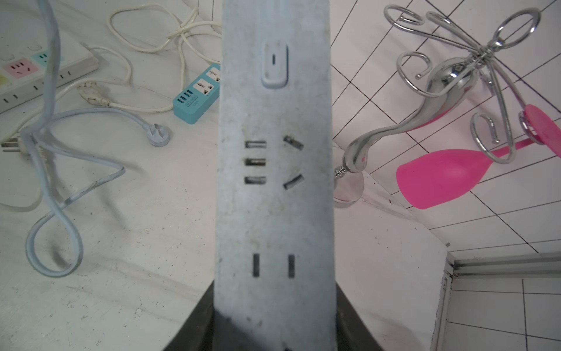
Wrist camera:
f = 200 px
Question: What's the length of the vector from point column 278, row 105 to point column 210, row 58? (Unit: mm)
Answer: 525

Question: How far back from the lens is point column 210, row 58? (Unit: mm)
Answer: 509

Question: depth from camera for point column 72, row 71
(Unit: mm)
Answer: 362

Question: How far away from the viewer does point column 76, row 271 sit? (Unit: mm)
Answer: 268

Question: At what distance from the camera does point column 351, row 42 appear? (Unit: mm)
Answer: 394

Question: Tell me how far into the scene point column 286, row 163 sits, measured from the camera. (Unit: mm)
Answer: 77

